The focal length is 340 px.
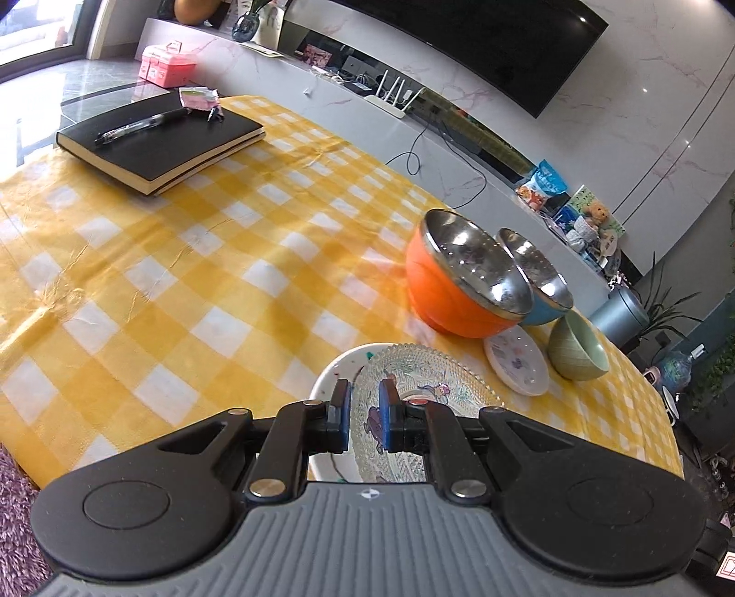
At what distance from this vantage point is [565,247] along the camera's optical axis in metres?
1.428

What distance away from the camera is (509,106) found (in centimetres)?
132.9

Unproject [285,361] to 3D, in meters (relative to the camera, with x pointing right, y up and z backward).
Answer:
(-0.049, -0.032, -0.197)

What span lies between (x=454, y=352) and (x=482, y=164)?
1.480m

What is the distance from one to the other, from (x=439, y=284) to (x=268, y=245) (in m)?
0.134

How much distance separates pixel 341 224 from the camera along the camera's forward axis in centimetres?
32.9

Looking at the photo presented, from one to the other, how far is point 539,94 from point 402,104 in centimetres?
64.8

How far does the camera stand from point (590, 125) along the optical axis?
124.1cm

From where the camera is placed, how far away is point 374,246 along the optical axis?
334mm

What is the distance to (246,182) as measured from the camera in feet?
0.983

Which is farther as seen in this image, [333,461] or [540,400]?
[540,400]

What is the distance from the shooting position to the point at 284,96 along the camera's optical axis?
1.333 meters

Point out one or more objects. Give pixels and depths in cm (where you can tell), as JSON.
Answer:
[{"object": "black notebook", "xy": [161, 138], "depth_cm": 24.3}, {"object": "orange steel-lined bowl", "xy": [455, 294], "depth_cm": 24.2}, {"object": "small white saucer", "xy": [517, 361], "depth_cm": 32.8}, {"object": "white painted plate", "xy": [329, 384]}, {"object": "blue steel-lined bowl", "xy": [547, 299], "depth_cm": 31.6}, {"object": "clear patterned glass plate", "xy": [427, 395]}]

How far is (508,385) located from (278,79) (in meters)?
1.595

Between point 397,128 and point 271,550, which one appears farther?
point 397,128

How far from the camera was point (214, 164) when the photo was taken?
0.293m

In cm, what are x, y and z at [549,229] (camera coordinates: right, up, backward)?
(85.2, 36.6, -143.0)

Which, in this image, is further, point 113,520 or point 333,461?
point 333,461
